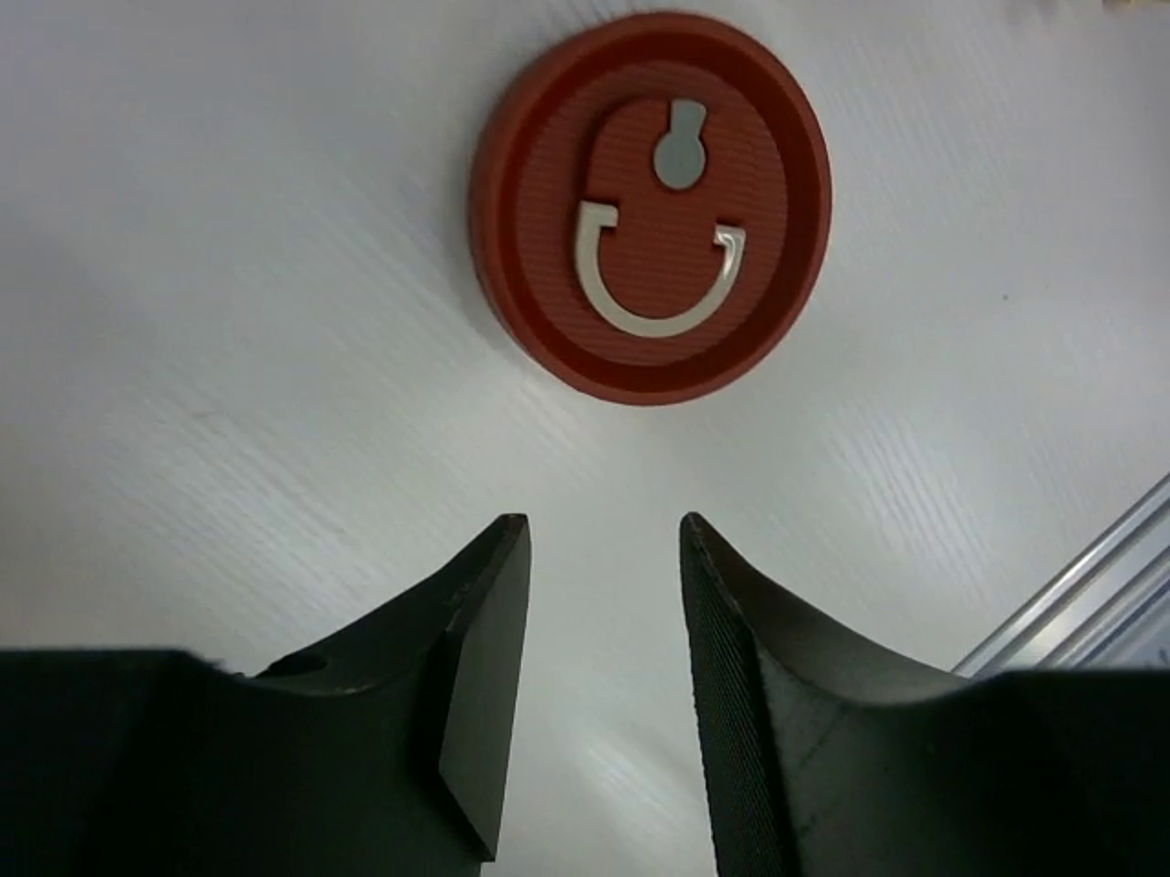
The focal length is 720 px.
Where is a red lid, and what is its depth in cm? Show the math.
Position in the image: (651, 192)
Endpoints: (481, 278), (823, 141)
Span in pixels = √((823 - 481)² + (278 - 141)²) = 368 px
Real span ≈ 11.5 cm
Depth = focal length · real span / span in pixels = 720 · 11.5 / 368 = 22.5 cm
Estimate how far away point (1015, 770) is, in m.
0.03
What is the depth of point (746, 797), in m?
0.07
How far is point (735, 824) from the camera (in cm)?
8.2
